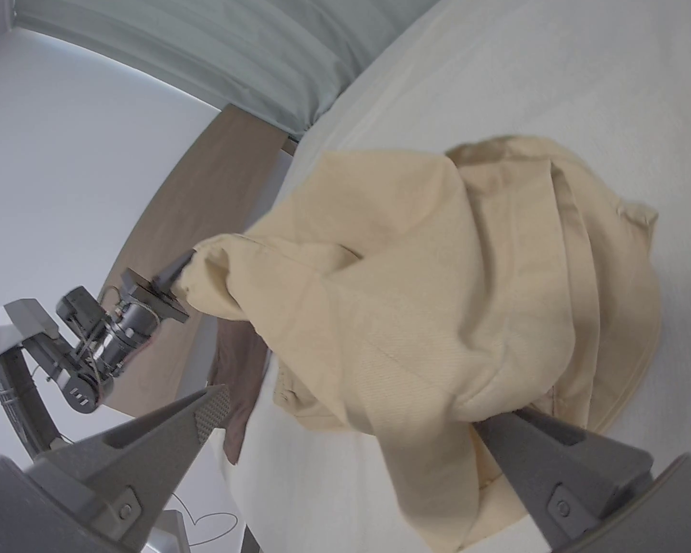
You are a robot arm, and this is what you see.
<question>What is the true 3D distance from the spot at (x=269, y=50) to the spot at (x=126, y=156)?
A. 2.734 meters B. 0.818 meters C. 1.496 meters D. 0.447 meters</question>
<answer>B. 0.818 meters</answer>
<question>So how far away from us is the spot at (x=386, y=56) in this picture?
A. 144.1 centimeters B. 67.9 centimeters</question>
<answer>B. 67.9 centimeters</answer>
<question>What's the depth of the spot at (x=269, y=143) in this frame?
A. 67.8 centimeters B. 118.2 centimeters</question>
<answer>B. 118.2 centimeters</answer>
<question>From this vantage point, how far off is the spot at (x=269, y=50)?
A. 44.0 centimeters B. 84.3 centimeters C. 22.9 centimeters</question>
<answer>B. 84.3 centimeters</answer>
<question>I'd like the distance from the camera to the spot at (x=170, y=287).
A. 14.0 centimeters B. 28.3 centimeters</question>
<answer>B. 28.3 centimeters</answer>
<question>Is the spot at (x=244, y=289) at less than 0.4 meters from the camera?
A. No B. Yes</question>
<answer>B. Yes</answer>
